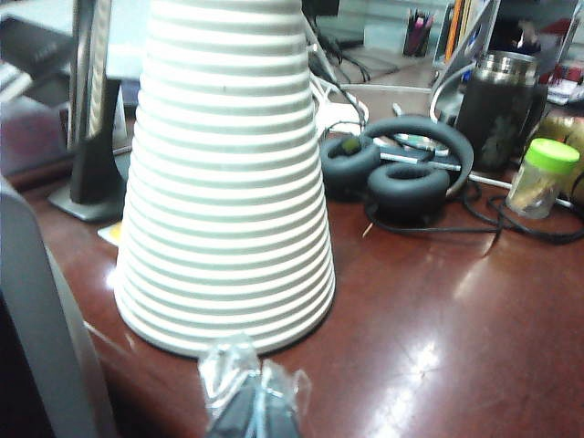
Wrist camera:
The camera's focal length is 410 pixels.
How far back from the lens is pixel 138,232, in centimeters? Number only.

26.1

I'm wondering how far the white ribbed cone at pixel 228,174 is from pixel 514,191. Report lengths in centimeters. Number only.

38.6

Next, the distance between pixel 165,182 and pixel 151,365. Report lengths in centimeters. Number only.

11.9

